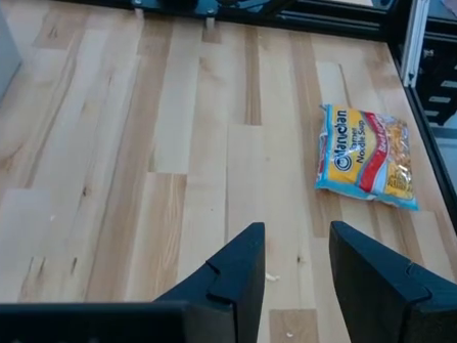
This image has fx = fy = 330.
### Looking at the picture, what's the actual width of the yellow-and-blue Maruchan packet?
4 inches.

